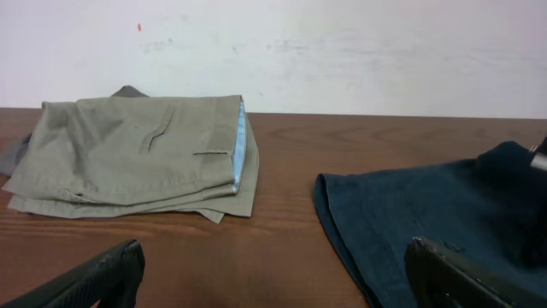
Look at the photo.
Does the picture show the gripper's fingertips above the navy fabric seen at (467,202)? No
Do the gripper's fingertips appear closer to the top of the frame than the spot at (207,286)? Yes
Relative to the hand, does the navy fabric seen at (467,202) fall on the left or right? Right
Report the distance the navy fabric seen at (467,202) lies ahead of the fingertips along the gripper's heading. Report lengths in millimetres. 228 mm
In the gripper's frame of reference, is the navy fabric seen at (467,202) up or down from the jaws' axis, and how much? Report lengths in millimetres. Down: 144 mm
